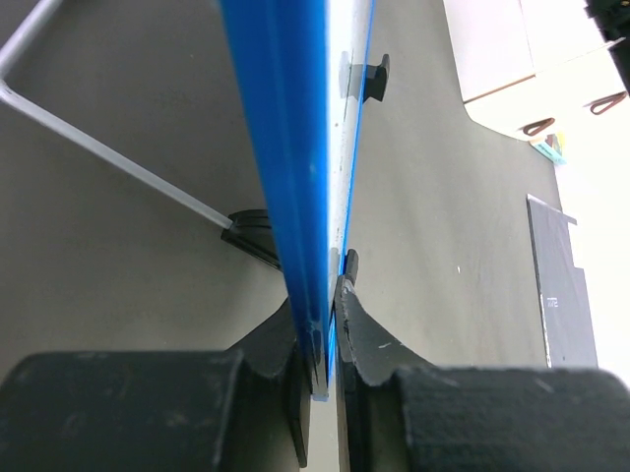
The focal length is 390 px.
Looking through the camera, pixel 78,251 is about 0.140m away.
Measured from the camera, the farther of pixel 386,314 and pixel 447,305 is pixel 447,305.
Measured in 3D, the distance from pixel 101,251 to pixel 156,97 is 0.072m.
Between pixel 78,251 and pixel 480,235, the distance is 0.384m.
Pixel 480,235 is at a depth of 0.419m.
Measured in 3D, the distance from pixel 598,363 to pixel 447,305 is 0.611m.
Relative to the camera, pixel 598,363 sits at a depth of 0.738m.
